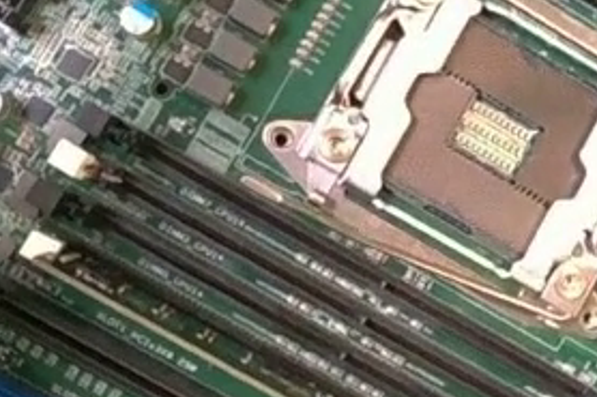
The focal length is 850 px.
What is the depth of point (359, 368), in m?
0.213
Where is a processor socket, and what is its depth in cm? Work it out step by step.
Pixel: (484, 134)
Edge pixels: (416, 262), (558, 9)
Size in the image = √((558 − 416)² + (262 − 9)²) = 290 px
True size ≈ 7.8 cm
Depth = focal length × true size ÷ size in the image = 850 × 7.8 ÷ 290 = 22.9 cm
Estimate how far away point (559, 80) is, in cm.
22.4
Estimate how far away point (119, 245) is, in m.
0.212
